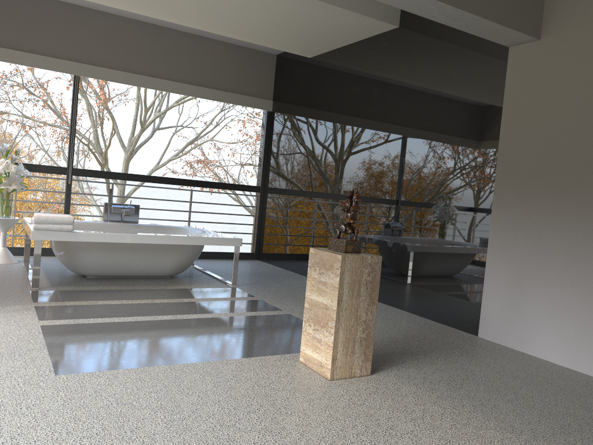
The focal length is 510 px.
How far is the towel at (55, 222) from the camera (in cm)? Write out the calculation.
Edge pixels: (32, 221), (73, 223)
Real size: about 36.1 cm
Apparent size = sqrt((73 - 32)^2 + (223 - 221)^2) = 41 px
Depth = focal length * real size / apparent size = 510 * 36.1 / 41 = 449.0 cm
